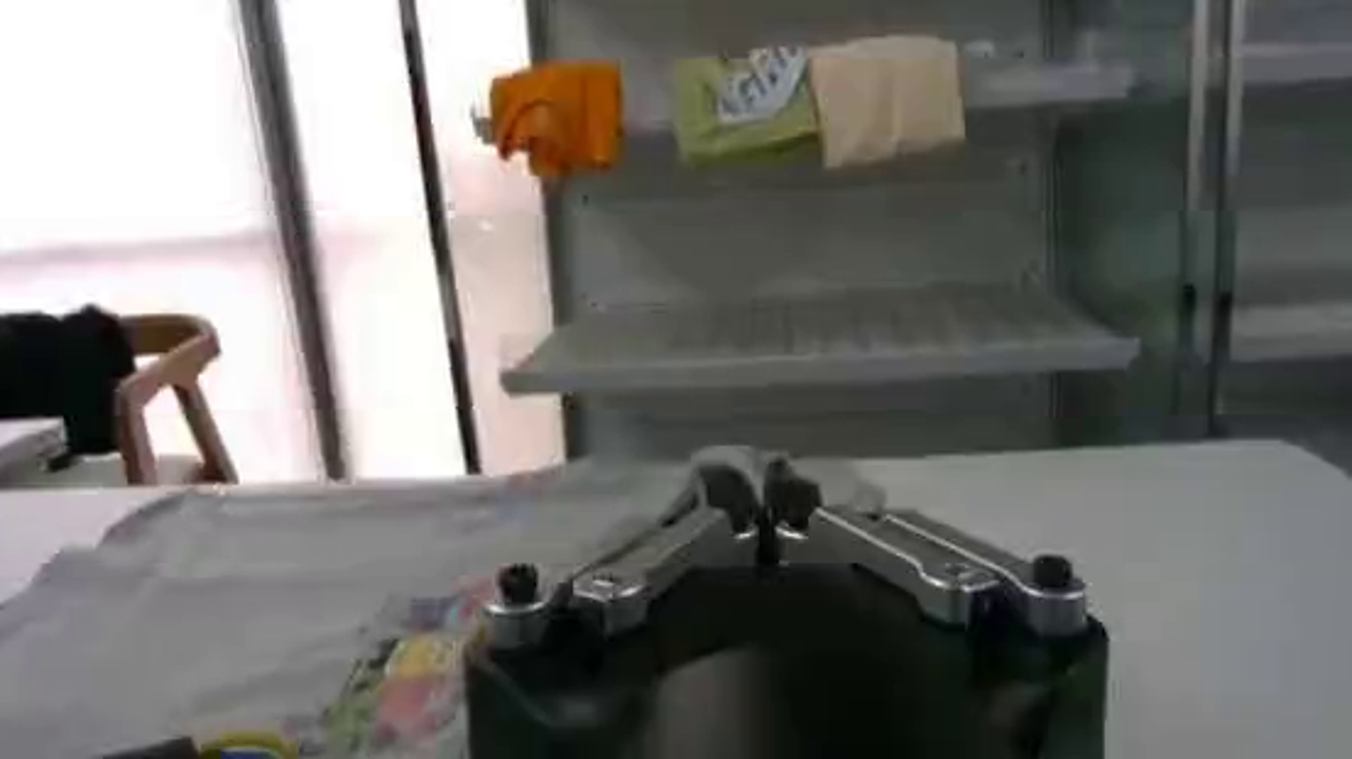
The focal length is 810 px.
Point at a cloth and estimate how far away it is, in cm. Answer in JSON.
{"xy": [885, 82], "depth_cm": 106.7}
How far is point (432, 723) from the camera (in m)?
0.364
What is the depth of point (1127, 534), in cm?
48.2
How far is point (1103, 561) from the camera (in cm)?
45.6
